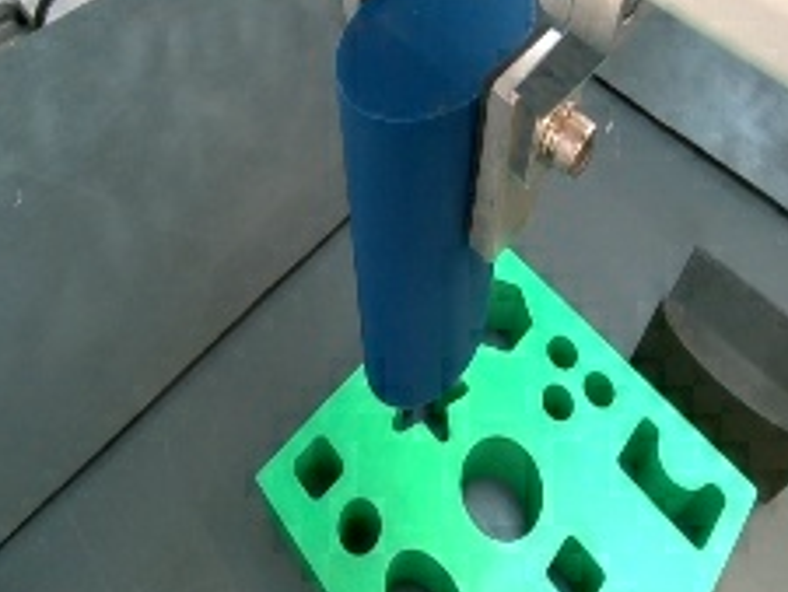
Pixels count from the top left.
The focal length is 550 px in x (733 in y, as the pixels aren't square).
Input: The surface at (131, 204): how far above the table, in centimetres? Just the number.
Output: 9.0
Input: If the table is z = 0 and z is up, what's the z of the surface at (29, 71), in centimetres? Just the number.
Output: 16.0
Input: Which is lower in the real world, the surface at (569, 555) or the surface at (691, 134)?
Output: surface at (691, 134)
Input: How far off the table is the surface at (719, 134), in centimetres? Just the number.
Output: 0.0
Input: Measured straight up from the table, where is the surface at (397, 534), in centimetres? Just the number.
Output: 5.0
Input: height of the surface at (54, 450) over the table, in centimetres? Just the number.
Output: 2.5
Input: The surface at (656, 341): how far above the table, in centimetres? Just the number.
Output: 4.6
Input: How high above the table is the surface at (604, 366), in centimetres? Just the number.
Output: 4.9
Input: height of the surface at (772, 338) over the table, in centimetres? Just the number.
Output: 2.6
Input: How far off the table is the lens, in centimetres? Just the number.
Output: 38.4
